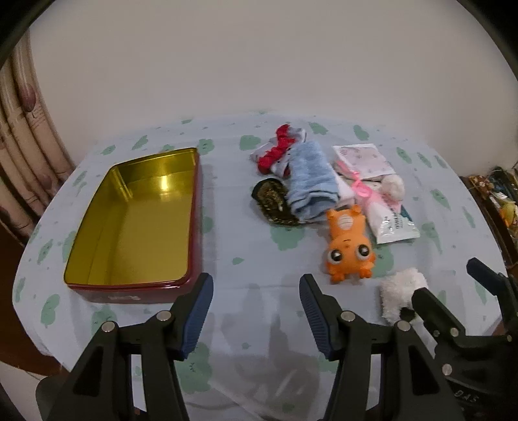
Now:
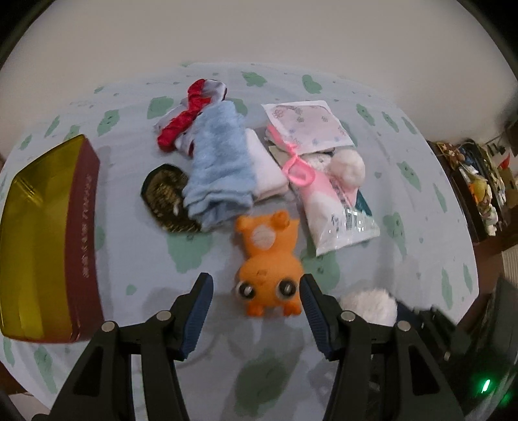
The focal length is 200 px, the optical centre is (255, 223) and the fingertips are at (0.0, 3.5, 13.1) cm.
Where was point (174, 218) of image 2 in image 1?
[278, 213]
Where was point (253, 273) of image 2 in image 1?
[340, 243]
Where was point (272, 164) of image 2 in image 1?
[344, 184]
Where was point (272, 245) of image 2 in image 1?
[351, 226]
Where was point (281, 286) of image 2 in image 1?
[360, 249]
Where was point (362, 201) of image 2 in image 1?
[405, 211]
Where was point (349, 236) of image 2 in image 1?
[398, 234]
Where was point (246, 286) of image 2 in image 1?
[335, 252]
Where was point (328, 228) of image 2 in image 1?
[384, 226]
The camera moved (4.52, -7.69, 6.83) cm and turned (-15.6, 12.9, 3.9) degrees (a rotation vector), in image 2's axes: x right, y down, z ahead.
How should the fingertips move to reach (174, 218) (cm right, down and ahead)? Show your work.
Match in image 1: (278, 213)
Lens distortion: small
Without the rotation = (278, 213) rotated by (15.6, -12.9, -3.9) degrees = (230, 156)
Shift in y = 156 - 218 = -62 px
Pixels from centre = 156 - 223 = -67 px
Depth = (focal length * move down - pixels from centre * move ahead) / shift = (200 * (-7.69) - (-67) * 6.83) / (-62) = (-1538 - (-457.61)) / (-62) = -1080.39 / (-62) = 17.4 cm
Right of the camera ~ -7.5 cm
Down from the camera ~ -0.5 cm
Offset = (right, down, depth) - fingertips = (-7.5, -0.5, 17.4) - (0.0, 3.5, 13.1) = (-7.5, -4.0, 4.3) cm
Between the fingers? no
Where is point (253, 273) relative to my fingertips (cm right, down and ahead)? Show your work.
Match in image 1: (340, 243)
Lens distortion: small
Without the rotation = (340, 243) rotated by (15.6, -12.9, -3.9) degrees = (291, 184)
Shift in y = 184 - 273 = -89 px
Pixels from centre = 184 - 223 = -39 px
Depth = (focal length * move down - pixels from centre * move ahead) / shift = (200 * (-7.69) - (-39) * 6.83) / (-89) = (-1538 - (-266.37)) / (-89) = -1271.63 / (-89) = 14.3 cm
Right of the camera = (x - centre x) * depth / focal length = (253 - 255) * 14.3 / 200 = -0.1 cm
Down from the camera = (y - centre y) * depth / focal length = (273 - 223) * 14.3 / 200 = 3.6 cm
Offset = (right, down, depth) - fingertips = (-0.1, 3.6, 14.3) - (0.0, 3.5, 13.1) = (-0.1, 0.1, 1.2) cm
Between the fingers? maybe
